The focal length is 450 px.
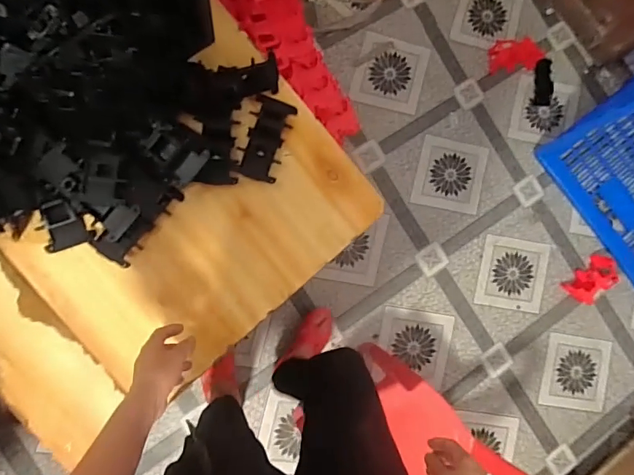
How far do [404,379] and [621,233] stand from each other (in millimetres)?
959

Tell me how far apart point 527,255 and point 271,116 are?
101.9 cm

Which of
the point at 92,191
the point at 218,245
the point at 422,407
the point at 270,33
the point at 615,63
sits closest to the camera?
the point at 92,191

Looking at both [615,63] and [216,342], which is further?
[615,63]

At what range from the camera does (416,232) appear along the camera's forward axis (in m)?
1.365

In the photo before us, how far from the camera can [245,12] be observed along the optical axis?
108.8 centimetres

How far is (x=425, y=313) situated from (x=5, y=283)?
1.044m

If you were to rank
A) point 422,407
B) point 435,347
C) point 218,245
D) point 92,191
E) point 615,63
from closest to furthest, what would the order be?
point 92,191 → point 218,245 → point 422,407 → point 435,347 → point 615,63

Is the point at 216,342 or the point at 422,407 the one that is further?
the point at 422,407

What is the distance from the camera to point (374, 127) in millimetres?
1380

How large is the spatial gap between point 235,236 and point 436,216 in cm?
80.3

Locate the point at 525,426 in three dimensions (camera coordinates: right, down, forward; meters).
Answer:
(0.624, 0.567, 1.361)

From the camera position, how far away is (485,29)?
1444 mm

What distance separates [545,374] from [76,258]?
4.358 ft

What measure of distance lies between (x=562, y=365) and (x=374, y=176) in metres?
0.821

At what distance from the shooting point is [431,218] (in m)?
1.373

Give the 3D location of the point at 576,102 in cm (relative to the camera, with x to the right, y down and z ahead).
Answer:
(84.6, -44.0, 147.8)

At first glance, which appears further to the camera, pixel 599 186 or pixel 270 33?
pixel 599 186

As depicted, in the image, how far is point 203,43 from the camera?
0.742m

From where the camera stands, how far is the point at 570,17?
1.439 m

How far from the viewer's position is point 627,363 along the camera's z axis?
1.429 m

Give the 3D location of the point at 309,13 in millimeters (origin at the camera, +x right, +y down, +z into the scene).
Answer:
(-22, -653, 1323)

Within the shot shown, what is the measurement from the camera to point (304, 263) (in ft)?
2.511
